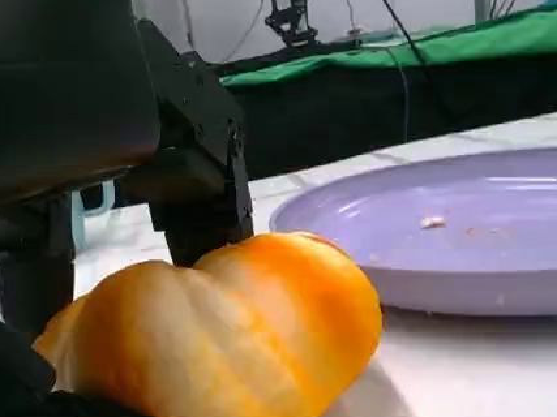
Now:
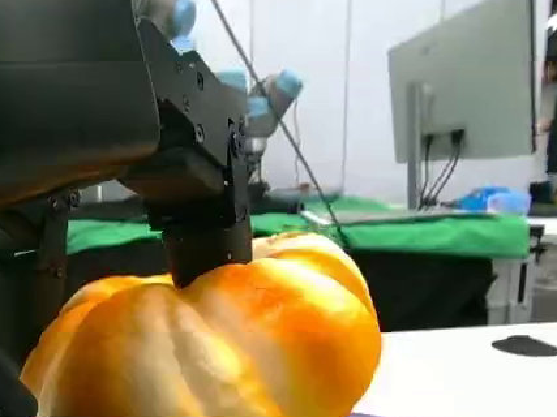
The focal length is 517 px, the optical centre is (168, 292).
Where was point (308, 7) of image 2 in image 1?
out of view
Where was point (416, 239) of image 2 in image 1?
[501, 41]
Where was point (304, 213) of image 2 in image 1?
[364, 45]
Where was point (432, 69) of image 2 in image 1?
out of view
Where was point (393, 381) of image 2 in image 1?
hidden
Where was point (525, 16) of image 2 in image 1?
out of view
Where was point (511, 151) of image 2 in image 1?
out of view
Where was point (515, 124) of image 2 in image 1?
out of view
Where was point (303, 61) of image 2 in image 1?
out of view
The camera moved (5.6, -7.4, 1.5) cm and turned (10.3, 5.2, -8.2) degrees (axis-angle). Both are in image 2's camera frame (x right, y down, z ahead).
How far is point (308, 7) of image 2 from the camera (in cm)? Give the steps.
Match in image 1: out of view, so can't triangulate
Depth by eye ≈ 177.6 cm
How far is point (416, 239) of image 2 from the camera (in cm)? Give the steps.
Match in image 1: (501, 41)
Lens distortion: too large to triangulate
Depth by eye ≈ 81.9 cm
